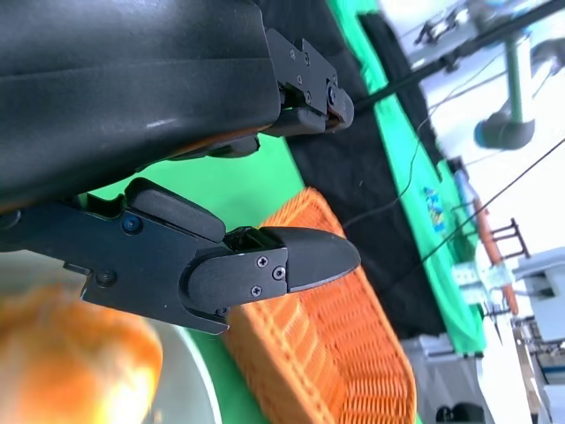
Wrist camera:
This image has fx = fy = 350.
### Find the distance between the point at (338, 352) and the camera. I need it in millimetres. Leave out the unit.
431

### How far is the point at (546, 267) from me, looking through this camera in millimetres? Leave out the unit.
1243

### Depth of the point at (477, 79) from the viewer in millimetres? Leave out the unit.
1627

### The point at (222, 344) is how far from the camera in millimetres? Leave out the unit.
317

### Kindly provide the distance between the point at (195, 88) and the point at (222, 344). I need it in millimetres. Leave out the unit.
286

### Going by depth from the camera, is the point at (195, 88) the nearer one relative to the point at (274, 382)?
yes

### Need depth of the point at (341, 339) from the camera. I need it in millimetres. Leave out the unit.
429

